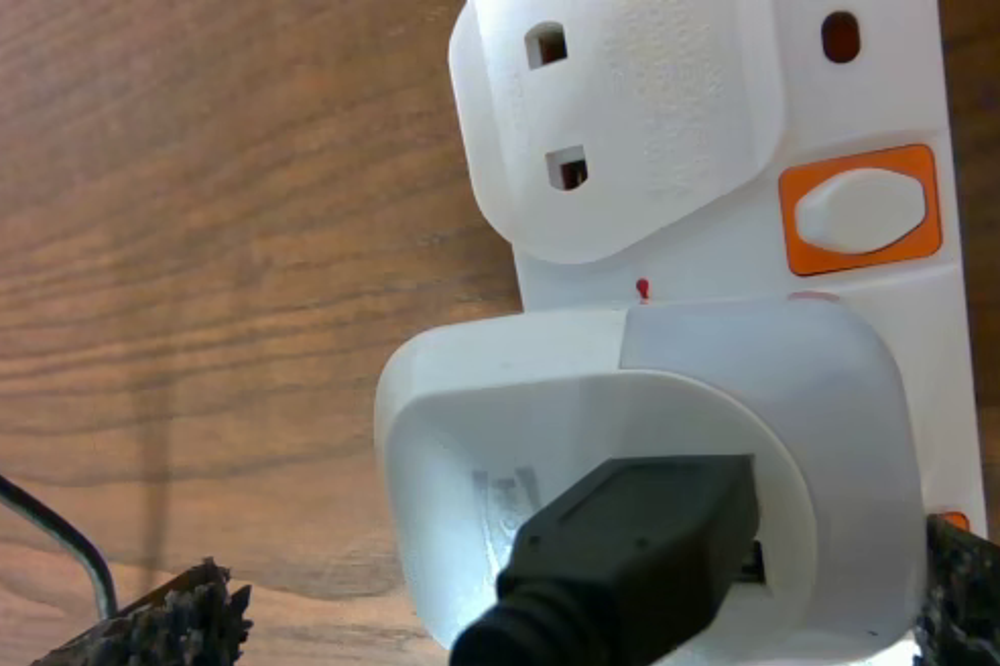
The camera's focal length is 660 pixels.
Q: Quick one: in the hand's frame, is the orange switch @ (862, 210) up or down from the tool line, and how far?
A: Move 2.1 in up.
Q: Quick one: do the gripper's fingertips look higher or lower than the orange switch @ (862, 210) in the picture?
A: In the picture, the gripper's fingertips appear lower than the orange switch @ (862, 210).
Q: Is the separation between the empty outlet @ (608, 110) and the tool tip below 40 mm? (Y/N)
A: N
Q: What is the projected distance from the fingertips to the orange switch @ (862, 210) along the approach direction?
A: The orange switch @ (862, 210) is 0.8 in ahead.
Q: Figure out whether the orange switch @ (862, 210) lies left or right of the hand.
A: Right.
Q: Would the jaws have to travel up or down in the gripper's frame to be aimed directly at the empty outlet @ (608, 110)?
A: Move the gripper up.
